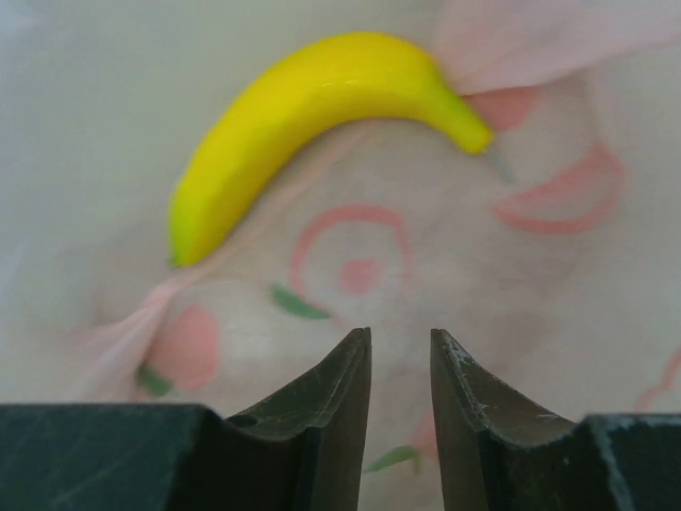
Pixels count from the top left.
Operator: Find the yellow banana in the image. Is the plastic bag located at 632,277 to the right or left of it?
Robot: Right
Operator: Which is it in the photo: is the plastic bag located at 632,277 up or down from the yellow banana?
Robot: Down
Operator: If the gripper moves 5 centimetres straight forward, do its fingertips undershoot the position level with the plastic bag located at 632,277?
Robot: No
